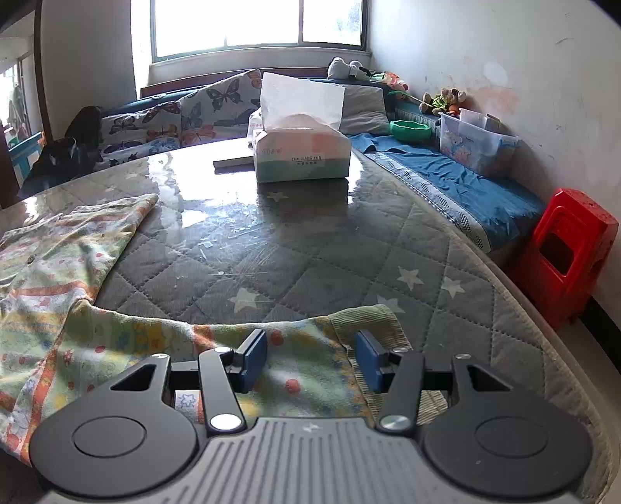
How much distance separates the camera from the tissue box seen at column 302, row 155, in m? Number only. 0.341
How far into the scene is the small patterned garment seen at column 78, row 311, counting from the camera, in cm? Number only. 16.2
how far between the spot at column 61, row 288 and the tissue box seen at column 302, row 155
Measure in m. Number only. 0.309
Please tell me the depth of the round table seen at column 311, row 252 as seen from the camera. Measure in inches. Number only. 9.8
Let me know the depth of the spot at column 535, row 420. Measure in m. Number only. 0.043
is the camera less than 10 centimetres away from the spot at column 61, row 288 no
